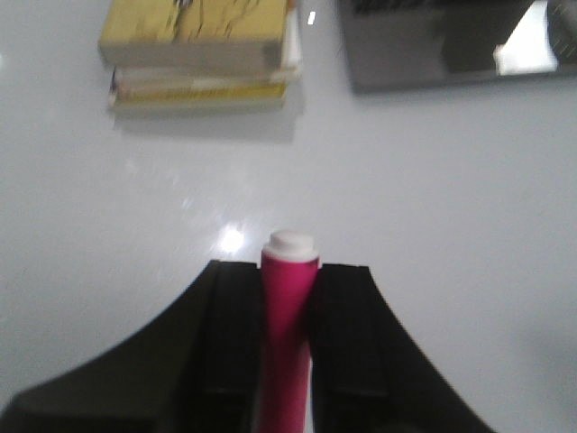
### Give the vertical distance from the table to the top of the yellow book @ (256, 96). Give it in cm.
About 2.0 centimetres.

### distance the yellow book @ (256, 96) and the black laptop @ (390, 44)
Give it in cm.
About 14.3 centimetres.

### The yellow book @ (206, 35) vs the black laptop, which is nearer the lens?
The yellow book.

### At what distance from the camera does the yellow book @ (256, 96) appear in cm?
About 38.2 centimetres.

